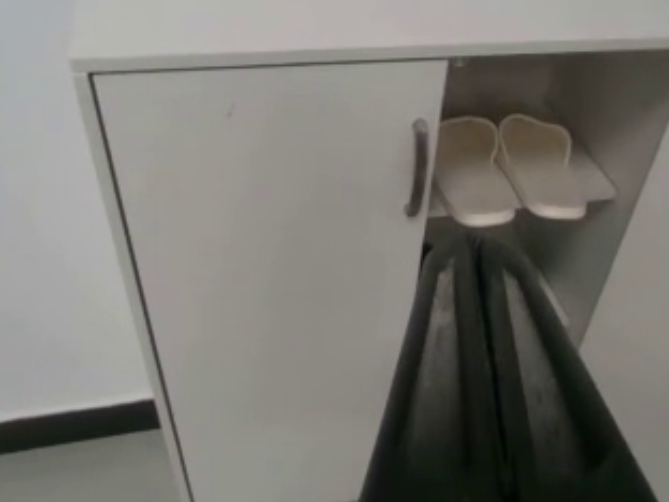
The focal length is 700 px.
- Does pixel column 189, row 222 appear closer to the camera than pixel column 247, row 410 in this picture?
- yes
- Is pixel column 655, row 299 at less than 70 inches from the camera?
- yes
- If I drew a straight line from pixel column 260, row 254 to pixel column 247, row 410, how long would it be?
- approximately 8.0 inches
